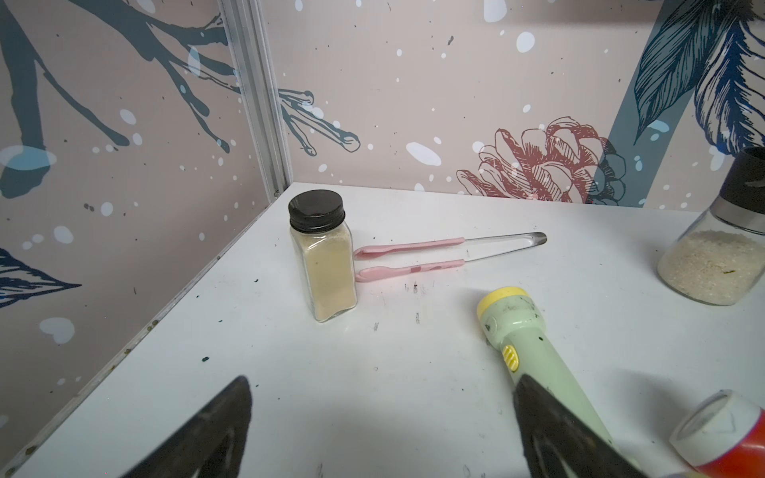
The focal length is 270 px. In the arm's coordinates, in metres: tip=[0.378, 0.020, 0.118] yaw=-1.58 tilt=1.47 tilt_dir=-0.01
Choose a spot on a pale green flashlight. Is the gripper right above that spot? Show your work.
Pale green flashlight: at (522, 330)
Going straight down, the gripper lands: below the picture
Error right in the picture ≈ 0.103 m
Error up in the picture ≈ 0.076 m
Picture right, in the arm's axes = (cos(yaw), sin(yaw)) = (cos(-1.58), sin(-1.58)) = (-0.009, -1.000)
Picture up, in the arm's axes = (-sin(yaw), cos(yaw)) = (1.000, -0.009)
Move = error right · picture right + error up · picture up = 0.103 · (-0.009, -1.000) + 0.076 · (1.000, -0.009) = (0.075, -0.104) m
Goal = tip + move = (0.378, 0.020) + (0.075, -0.104) = (0.453, -0.084) m
Distance to move = √(0.075² + (-0.104)²) = 0.128 m
Lined up (within 0.02 m)? 0.128 ≥ 0.02, so no
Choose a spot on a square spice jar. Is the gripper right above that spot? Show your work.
Square spice jar: at (324, 256)
Going straight down, the gripper lands: below the picture
Error right in the picture ≈ -0.043 m
Error up in the picture ≈ 0.115 m
Picture right, in the arm's axes = (cos(yaw), sin(yaw)) = (cos(-1.58), sin(-1.58)) = (-0.009, -1.000)
Picture up, in the arm's axes = (-sin(yaw), cos(yaw)) = (1.000, -0.009)
Move = error right · picture right + error up · picture up = -0.043 · (-0.009, -1.000) + 0.115 · (1.000, -0.009) = (0.115, 0.042) m
Goal = tip + move = (0.378, 0.020) + (0.115, 0.042) = (0.493, 0.062) m
Distance to move = √(0.115² + 0.042²) = 0.122 m
Lined up (within 0.02 m)? 0.122 ≥ 0.02, so no
